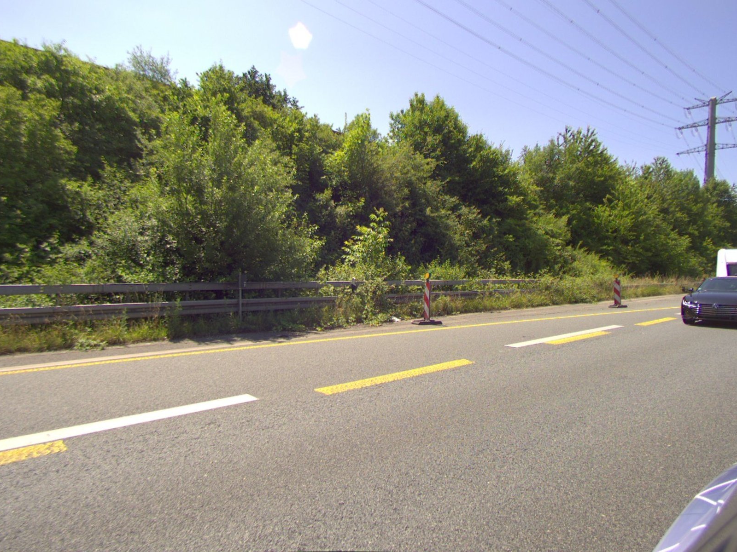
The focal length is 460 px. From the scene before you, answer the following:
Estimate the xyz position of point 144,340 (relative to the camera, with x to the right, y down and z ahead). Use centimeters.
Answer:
(-475, 132, 944)

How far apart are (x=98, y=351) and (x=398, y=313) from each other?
8671mm

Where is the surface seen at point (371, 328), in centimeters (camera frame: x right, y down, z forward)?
(7, 132, 1204)

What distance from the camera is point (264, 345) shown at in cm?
906

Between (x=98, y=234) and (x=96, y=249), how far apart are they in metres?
1.32

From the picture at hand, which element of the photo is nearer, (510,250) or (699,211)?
(510,250)

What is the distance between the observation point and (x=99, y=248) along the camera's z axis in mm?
11177

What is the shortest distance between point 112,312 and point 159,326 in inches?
38.2

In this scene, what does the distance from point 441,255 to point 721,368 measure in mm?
16171

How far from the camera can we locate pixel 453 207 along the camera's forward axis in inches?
1085

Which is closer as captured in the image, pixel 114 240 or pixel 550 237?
pixel 114 240

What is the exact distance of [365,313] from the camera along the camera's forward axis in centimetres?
1344

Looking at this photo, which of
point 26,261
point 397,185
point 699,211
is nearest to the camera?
point 26,261

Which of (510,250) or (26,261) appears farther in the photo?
(510,250)

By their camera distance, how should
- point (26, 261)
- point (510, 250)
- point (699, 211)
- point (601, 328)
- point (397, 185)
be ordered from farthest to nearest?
1. point (699, 211)
2. point (510, 250)
3. point (397, 185)
4. point (601, 328)
5. point (26, 261)

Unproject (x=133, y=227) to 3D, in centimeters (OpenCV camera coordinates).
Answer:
(-574, -114, 1086)

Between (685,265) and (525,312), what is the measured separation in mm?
38451

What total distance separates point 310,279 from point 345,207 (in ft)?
15.9

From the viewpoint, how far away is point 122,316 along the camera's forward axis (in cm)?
953

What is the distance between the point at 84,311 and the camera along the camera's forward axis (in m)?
9.08

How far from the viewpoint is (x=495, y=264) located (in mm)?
24831

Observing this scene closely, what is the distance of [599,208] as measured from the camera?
39.9m

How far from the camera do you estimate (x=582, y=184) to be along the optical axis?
145ft
